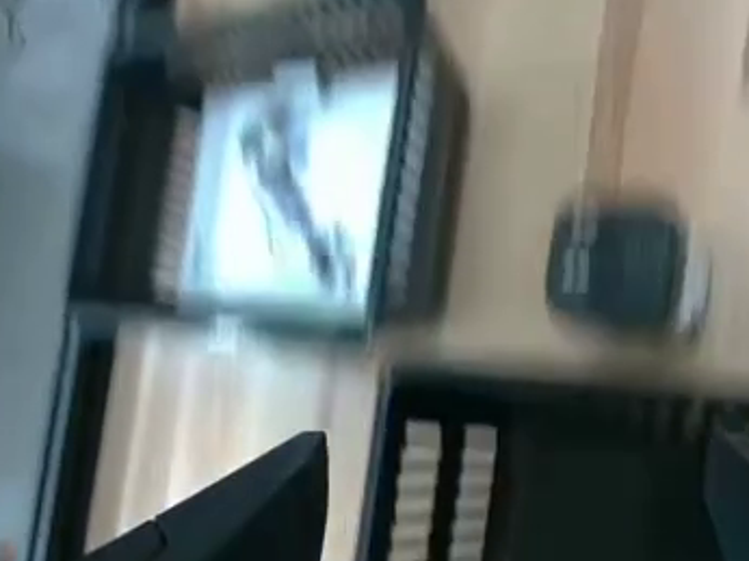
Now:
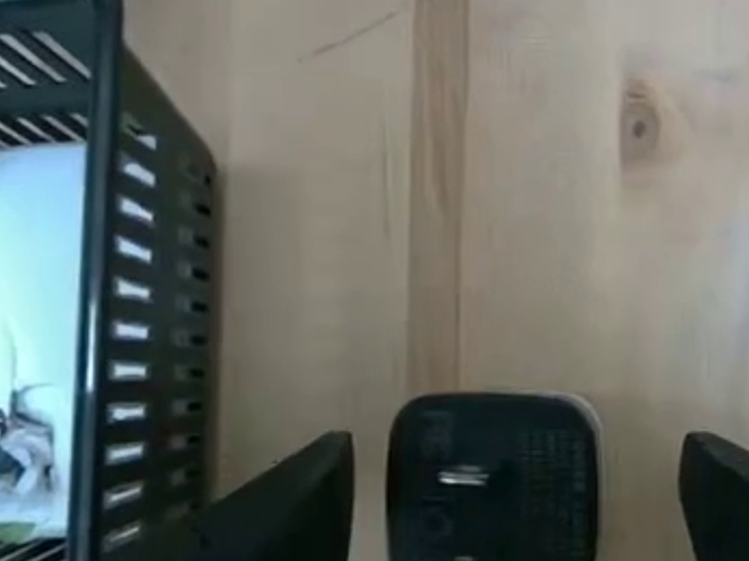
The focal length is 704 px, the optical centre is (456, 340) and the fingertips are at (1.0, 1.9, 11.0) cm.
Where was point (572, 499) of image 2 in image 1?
[662, 266]
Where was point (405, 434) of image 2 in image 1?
[564, 230]
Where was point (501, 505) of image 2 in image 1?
[617, 269]
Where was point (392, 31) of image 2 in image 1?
[591, 4]
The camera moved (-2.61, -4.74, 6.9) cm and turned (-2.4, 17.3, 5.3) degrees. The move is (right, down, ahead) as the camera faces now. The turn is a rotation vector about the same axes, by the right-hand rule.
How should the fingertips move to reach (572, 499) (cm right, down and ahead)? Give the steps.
In image 1: (662, 266)
Lens distortion: small
Corrected for the turn = (662, 266) rotated by (2.4, -17.3, -5.3) degrees = (436, 231)
Shift in y = 231 - 499 = -268 px
Pixels from centre = 231 - 340 = -109 px
Depth = (focal length * move down - pixels from centre * move ahead) / shift = (704 * (-4.74) - (-109) * 6.9) / (-268) = (-3336.96 - (-752.1)) / (-268) = -2584.86 / (-268) = 9.6 cm
Right of the camera = (x - centre x) * depth / focal length = (572 - 456) * 9.6 / 704 = 1.6 cm
Down from the camera = (y - centre y) * depth / focal length = (499 - 340) * 9.6 / 704 = 2.2 cm
From the fingertips = (right, down, depth) - fingertips = (1.6, 2.2, 9.6) - (1.0, 1.9, 11.0) = (0.6, 0.3, -1.4) cm
Between the fingers? yes
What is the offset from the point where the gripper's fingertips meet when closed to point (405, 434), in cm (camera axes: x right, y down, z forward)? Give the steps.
In image 1: (564, 230)
Lens distortion: small
Corrected for the turn = (564, 230) rotated by (2.4, -17.3, -5.3) degrees = (338, 199)
Shift in y = 199 - 434 = -235 px
Pixels from centre = 199 - 340 = -141 px
Depth = (focal length * move down - pixels from centre * move ahead) / shift = (704 * (-4.74) - (-141) * 6.9) / (-235) = (-3336.96 - (-972.9)) / (-235) = -2364.06 / (-235) = 10.1 cm
Right of the camera = (x - centre x) * depth / focal length = (405 - 456) * 10.1 / 704 = -0.7 cm
Down from the camera = (y - centre y) * depth / focal length = (434 - 340) * 10.1 / 704 = 1.3 cm
From the fingertips = (right, down, depth) - fingertips = (-0.7, 1.3, 10.1) - (1.0, 1.9, 11.0) = (-1.7, -0.6, -0.9) cm
Between the fingers? yes
